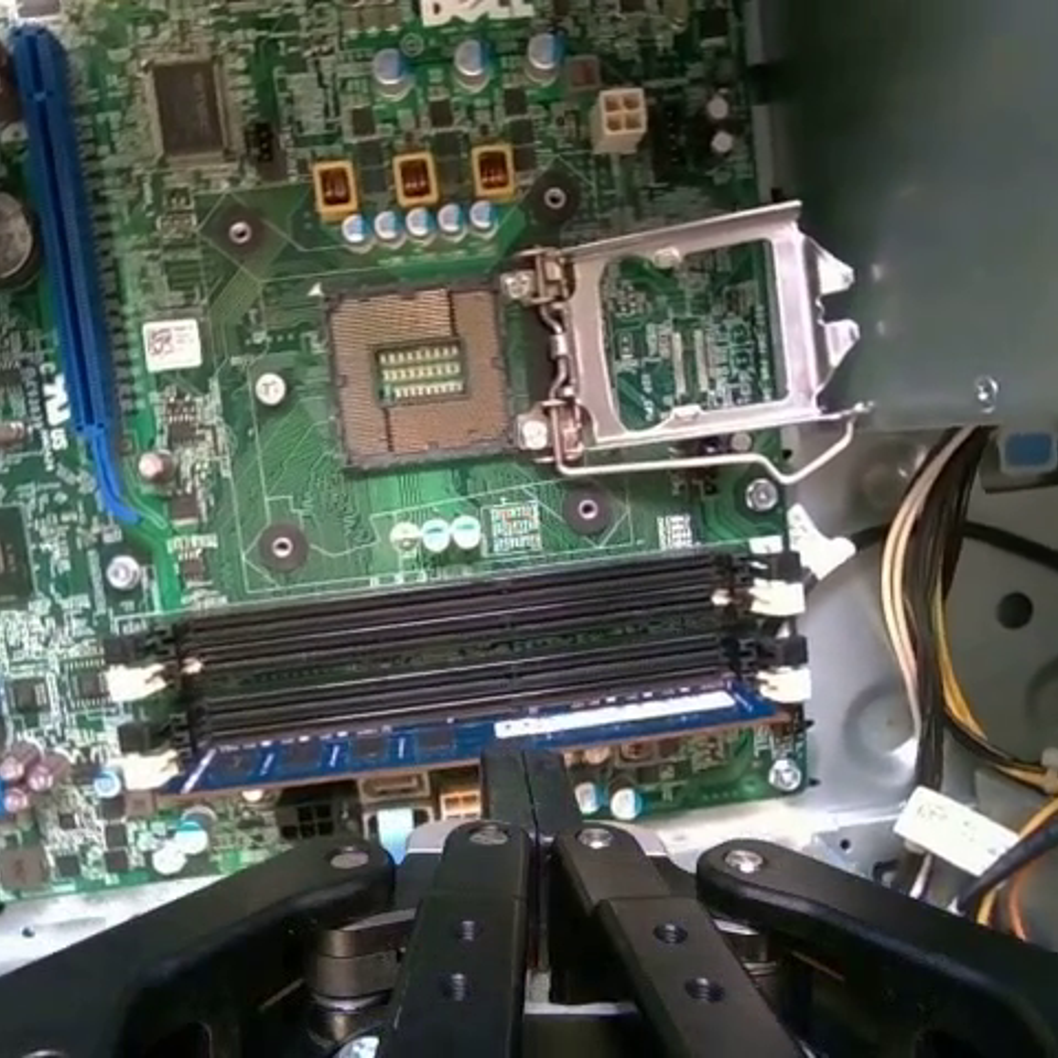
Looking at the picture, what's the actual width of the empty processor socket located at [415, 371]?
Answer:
39 mm.
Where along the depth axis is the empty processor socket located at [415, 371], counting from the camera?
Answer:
208 mm.
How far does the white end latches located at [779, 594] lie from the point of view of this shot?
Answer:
199 mm.
